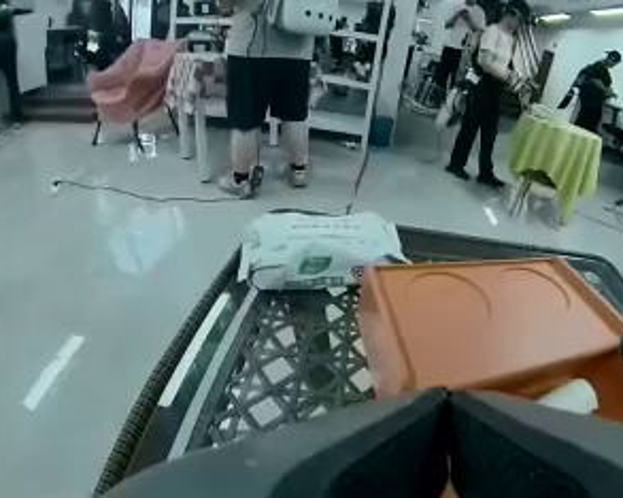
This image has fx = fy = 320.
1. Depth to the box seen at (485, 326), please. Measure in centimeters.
24.3 centimeters.
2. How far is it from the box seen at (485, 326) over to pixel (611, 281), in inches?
14.9 inches.
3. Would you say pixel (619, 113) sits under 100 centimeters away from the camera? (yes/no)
No.
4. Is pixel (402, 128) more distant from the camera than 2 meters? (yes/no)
Yes.
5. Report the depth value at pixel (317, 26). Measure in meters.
1.392 meters.
